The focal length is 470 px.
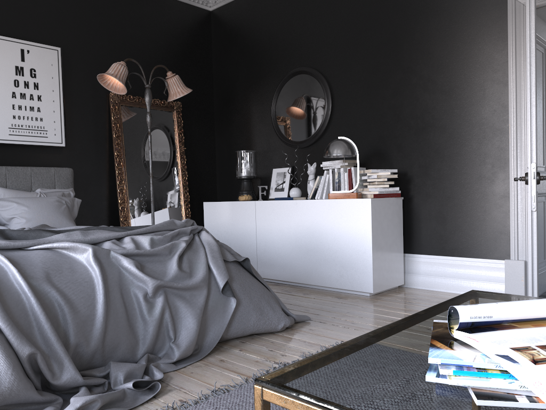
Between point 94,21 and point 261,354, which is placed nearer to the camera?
point 261,354

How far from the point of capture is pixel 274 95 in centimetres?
572

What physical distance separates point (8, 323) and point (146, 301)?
74cm

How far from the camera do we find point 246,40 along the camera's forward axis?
20.0ft

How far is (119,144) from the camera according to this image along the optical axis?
5488 mm

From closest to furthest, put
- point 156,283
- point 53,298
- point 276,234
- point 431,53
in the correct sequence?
1. point 53,298
2. point 156,283
3. point 431,53
4. point 276,234

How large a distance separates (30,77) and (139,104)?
4.09ft

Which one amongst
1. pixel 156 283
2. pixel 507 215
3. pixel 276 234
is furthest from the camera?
pixel 276 234

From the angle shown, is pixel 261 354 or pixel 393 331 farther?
pixel 261 354

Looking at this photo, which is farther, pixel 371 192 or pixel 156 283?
pixel 371 192

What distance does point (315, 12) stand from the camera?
17.4ft

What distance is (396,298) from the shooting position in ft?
13.7

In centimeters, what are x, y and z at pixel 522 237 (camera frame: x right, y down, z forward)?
(207, 19, 391)

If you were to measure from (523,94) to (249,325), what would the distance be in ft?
9.45

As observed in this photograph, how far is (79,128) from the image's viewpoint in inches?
207

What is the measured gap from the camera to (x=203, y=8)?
6459mm

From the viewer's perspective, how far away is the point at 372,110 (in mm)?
4845

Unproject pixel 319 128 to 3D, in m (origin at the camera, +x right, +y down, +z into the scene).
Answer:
(0.52, -0.96, 5.26)

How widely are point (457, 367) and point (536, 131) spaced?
261 centimetres

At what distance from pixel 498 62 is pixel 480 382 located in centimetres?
392

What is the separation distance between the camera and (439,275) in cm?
441

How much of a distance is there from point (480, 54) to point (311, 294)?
2587 mm

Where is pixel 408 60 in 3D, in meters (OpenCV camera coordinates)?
(1.30, -1.48, 4.55)
